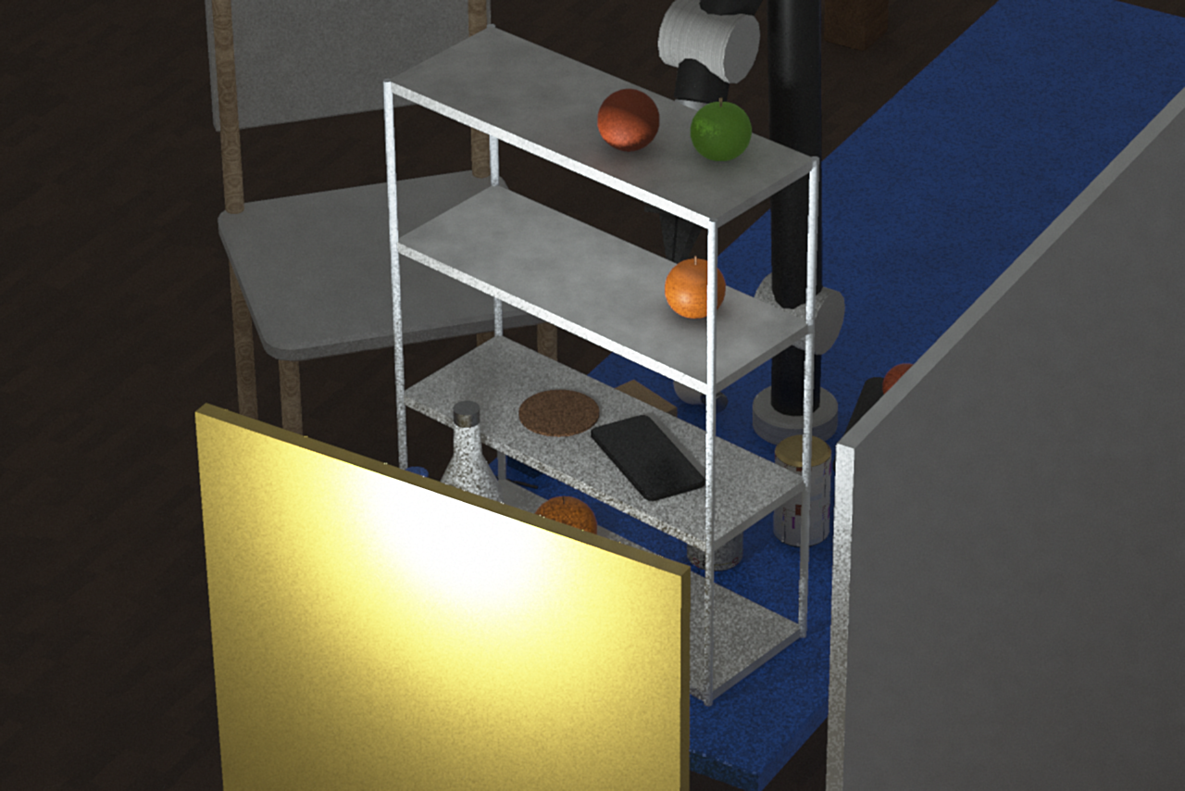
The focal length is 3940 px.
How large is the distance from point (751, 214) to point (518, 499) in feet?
6.927

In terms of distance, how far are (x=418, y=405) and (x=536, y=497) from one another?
0.857ft

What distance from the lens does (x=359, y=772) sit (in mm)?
4357

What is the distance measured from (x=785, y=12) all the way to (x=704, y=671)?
76.2 centimetres

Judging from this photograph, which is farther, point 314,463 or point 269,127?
point 269,127

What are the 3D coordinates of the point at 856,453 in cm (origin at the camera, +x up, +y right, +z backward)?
(-5.9, 26.9, -400.7)

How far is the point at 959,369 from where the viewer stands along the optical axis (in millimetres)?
4193

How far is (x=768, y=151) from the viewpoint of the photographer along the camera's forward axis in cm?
419.2

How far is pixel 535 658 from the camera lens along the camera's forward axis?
412.2 cm

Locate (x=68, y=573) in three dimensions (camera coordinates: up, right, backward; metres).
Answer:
(-0.267, -0.784, -5.895)

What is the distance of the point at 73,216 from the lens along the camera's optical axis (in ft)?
22.247

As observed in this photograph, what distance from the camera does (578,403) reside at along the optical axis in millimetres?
4527

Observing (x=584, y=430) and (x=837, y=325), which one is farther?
(x=837, y=325)

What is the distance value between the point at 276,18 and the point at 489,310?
0.538m

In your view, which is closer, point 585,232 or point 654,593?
point 654,593

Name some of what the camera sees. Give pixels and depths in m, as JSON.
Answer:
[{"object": "coaster", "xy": [558, 413], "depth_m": 4.510}, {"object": "can", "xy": [818, 492], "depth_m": 4.626}]

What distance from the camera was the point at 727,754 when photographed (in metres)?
4.338

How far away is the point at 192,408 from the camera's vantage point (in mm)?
6272
